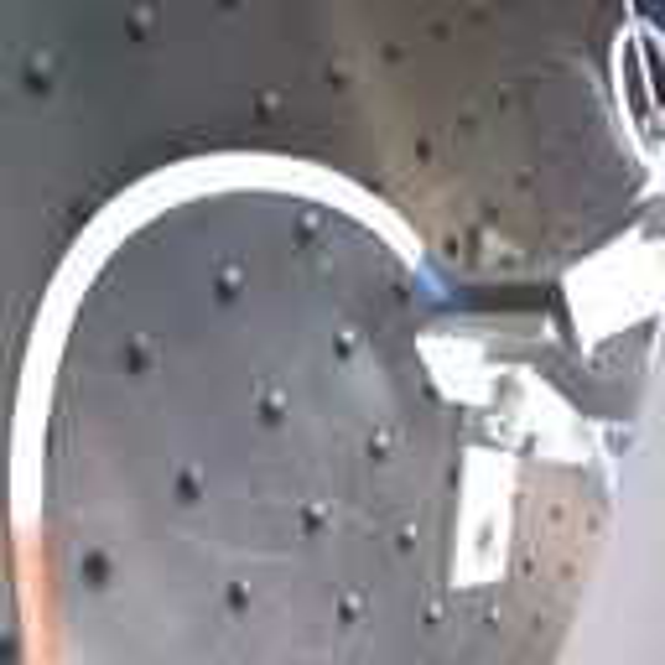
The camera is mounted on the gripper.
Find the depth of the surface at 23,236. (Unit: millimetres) 99 millimetres from the camera.
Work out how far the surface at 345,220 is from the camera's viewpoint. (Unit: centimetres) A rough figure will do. The depth is 15 centimetres.
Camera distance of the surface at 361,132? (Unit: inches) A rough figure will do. 6 inches, roughly.
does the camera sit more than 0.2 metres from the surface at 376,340 Nope.
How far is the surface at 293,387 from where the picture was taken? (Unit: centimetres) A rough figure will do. The camera is 14 centimetres from the surface at 293,387.
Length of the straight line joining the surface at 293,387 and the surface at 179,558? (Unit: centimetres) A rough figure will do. It's about 4 centimetres.
